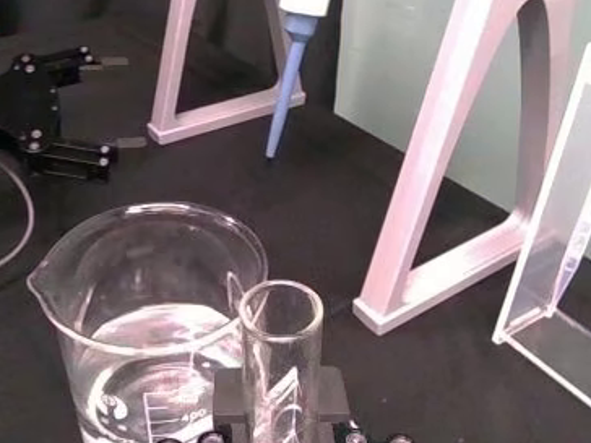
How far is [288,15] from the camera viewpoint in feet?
1.259

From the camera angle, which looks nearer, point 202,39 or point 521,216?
point 521,216

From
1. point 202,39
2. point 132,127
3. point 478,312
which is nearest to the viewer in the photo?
point 478,312

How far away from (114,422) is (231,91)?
0.457 m

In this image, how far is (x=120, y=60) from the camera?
43.4 centimetres

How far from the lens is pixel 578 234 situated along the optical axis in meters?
0.355

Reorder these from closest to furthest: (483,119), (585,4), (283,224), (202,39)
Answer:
1. (283,224)
2. (585,4)
3. (202,39)
4. (483,119)

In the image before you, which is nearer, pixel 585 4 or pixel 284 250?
pixel 284 250

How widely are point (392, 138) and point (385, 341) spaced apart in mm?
645

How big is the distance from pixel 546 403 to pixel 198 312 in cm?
19.8

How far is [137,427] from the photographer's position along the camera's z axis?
261 millimetres

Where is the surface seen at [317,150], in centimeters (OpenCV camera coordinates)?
(1.9, -6.4, 57.6)

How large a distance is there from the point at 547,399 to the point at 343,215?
0.199m

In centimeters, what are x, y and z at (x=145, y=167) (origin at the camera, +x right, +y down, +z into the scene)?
(-12.9, -4.6, 53.8)

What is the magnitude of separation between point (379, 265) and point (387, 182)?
16.4 centimetres

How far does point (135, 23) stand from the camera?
2.645ft

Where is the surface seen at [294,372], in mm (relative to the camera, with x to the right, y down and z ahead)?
(0, 32, 138)

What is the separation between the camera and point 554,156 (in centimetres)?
32.8

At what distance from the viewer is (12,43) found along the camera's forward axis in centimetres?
74.3

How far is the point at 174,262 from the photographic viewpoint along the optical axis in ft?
1.029

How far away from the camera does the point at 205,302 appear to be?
32.6 cm

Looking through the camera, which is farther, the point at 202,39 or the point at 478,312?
the point at 202,39

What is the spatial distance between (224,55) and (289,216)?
304mm
